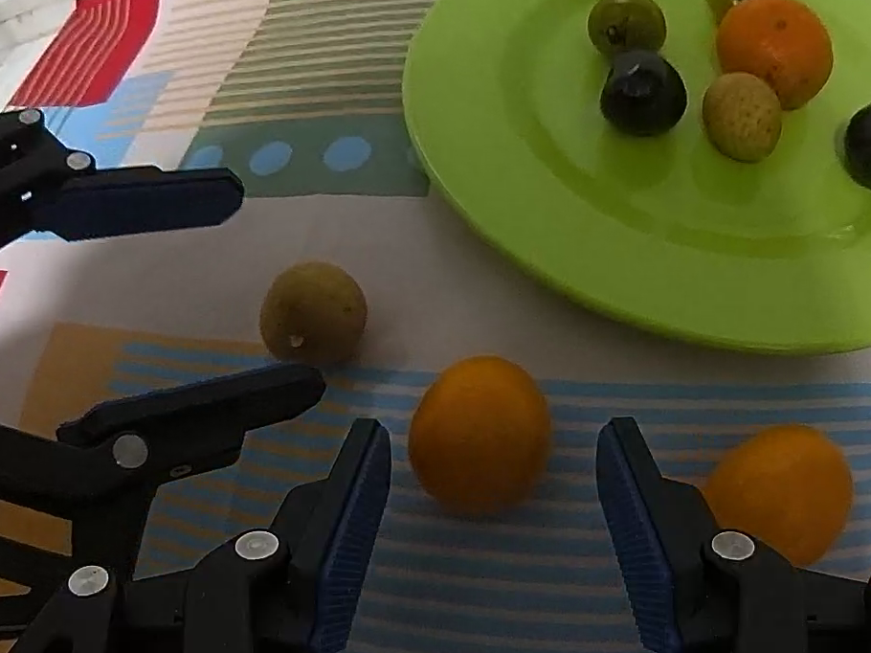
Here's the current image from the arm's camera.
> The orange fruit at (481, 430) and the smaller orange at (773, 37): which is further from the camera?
The smaller orange.
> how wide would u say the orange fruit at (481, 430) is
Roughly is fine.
Approx. 3 cm.
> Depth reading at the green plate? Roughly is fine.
Approx. 16 cm.
